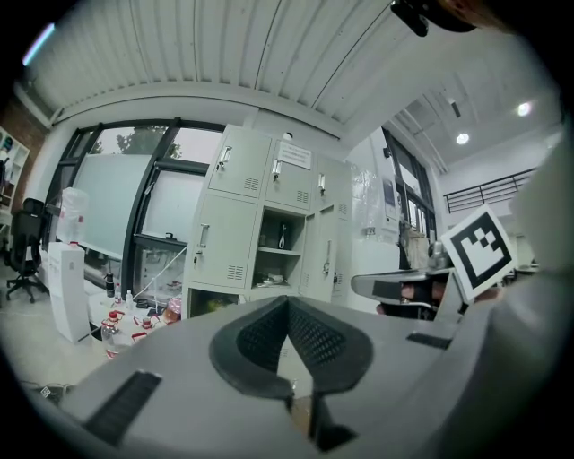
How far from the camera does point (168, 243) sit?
106.5cm

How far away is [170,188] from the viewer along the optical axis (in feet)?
3.802

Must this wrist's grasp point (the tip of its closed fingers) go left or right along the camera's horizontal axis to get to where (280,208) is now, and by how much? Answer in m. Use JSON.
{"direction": "left", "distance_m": 0.036}

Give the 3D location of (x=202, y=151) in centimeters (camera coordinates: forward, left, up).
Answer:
(132.9, 98.1, 91.2)

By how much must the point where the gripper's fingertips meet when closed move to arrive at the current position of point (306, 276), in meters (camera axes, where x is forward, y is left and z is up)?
(0.554, -0.097, -0.188)

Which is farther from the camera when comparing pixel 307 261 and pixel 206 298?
pixel 206 298

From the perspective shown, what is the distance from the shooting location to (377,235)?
0.960m

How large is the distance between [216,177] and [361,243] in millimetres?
921

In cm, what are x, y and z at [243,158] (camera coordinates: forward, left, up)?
(67.9, 23.0, 39.0)

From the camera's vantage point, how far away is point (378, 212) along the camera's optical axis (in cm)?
108.4

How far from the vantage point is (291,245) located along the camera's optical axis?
908mm

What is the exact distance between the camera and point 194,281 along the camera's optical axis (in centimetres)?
53.3

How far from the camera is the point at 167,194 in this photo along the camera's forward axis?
114.4cm

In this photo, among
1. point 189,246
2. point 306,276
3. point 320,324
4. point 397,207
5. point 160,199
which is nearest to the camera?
point 320,324

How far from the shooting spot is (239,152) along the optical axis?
2.221ft

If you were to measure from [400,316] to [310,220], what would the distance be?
0.615 meters

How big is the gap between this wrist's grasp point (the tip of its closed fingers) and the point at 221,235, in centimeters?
57.8

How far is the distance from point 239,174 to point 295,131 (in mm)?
1190

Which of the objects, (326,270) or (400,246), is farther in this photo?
(400,246)

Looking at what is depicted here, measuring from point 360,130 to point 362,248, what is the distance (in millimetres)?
1482

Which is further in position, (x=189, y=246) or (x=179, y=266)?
(x=179, y=266)

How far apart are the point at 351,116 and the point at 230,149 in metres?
1.680

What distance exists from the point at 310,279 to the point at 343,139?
71.44 inches

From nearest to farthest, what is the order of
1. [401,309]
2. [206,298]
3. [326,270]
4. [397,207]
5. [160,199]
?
[401,309], [326,270], [206,298], [160,199], [397,207]

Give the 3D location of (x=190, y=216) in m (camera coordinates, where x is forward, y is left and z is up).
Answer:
(1.193, 0.945, 0.126)

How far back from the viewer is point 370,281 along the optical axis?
0.144 metres

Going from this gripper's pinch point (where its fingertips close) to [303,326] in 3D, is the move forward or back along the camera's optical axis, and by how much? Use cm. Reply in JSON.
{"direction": "back", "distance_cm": 2.6}
